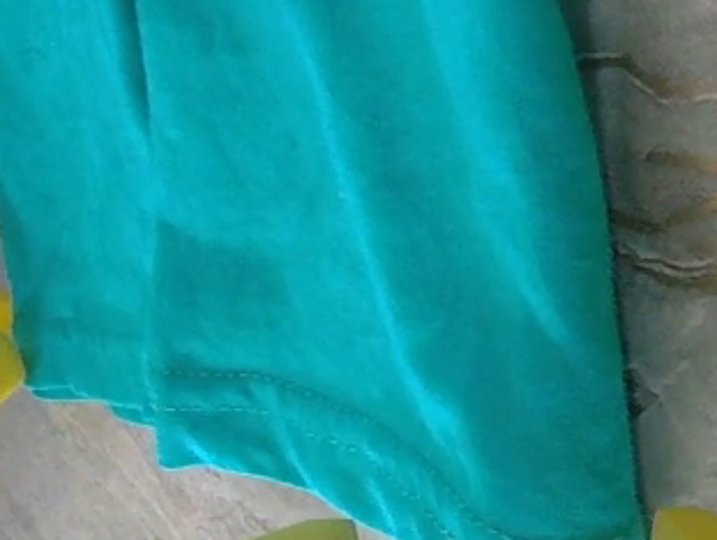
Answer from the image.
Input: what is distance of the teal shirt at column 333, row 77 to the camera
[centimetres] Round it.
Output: Roughly 12 cm
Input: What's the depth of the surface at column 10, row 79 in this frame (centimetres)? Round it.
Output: Roughly 24 cm
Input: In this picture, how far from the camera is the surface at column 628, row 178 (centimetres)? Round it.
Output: Roughly 10 cm
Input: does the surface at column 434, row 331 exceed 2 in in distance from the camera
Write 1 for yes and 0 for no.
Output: 1
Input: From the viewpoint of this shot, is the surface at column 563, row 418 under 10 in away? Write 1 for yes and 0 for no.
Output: 1
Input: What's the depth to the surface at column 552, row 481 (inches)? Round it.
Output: Roughly 4 in
